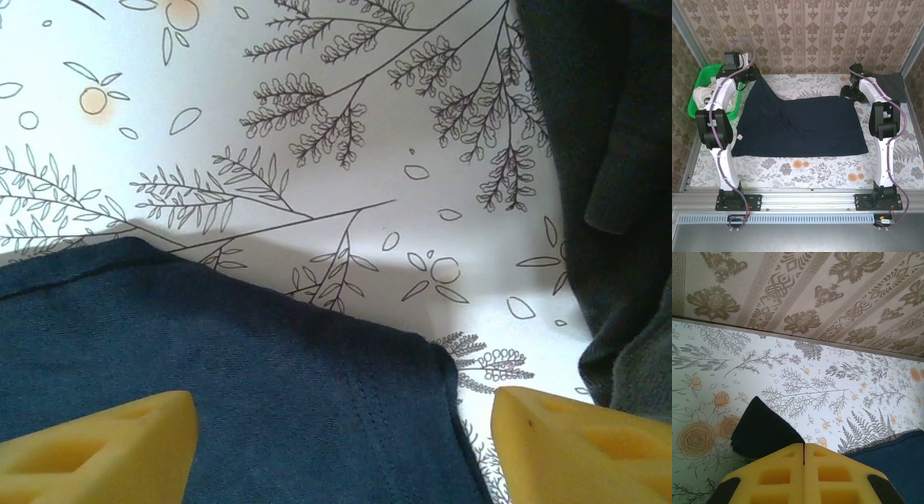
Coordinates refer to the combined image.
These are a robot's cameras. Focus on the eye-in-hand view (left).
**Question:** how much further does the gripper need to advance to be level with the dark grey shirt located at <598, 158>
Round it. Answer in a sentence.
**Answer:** The remaining forward travel before the fingers are even with the dark grey shirt located at <598, 158> is 3cm.

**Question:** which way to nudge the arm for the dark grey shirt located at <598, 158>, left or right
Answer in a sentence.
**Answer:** To center on the dark grey shirt located at <598, 158>, the arm must translate right.

